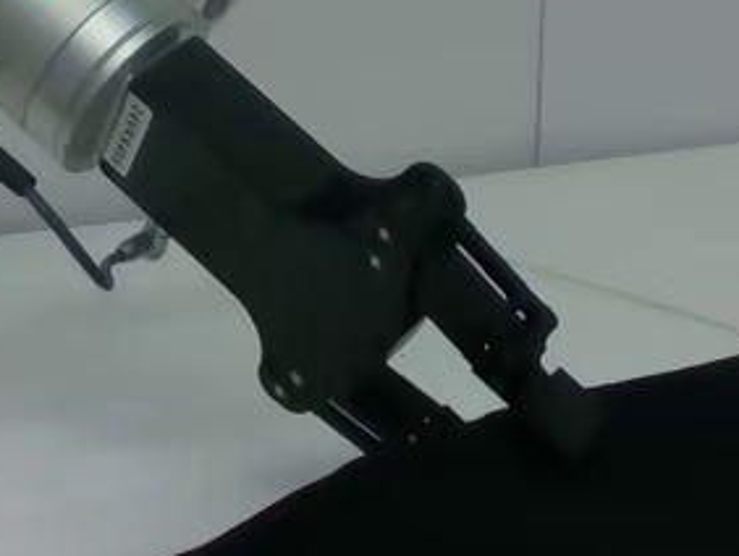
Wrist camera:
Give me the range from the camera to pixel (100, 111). 43.7cm.
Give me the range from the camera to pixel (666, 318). 68.4cm.
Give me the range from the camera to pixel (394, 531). 45.3cm.
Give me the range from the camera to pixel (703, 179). 100.4cm.
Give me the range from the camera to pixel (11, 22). 43.6cm.
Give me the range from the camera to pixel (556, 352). 63.1cm.
